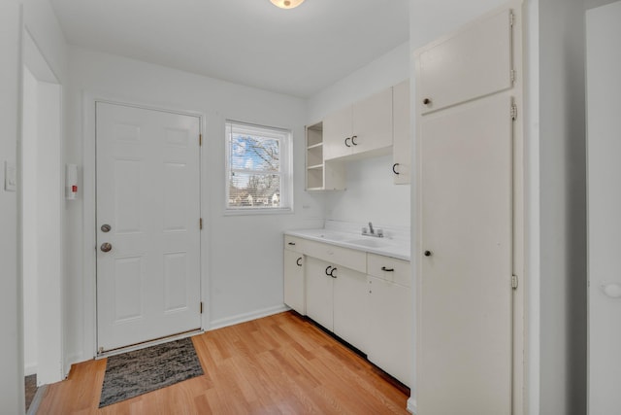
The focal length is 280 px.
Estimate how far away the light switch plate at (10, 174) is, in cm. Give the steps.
Opposite edges: (10, 161), (9, 191)
Actual span ≈ 12.3 cm
Span in pixels = √((10 − 9)² + (191 − 161)²) = 30 px
Distance = focal length × actual span ÷ span in pixels = 280 × 12.3 ÷ 30 = 114.8 cm
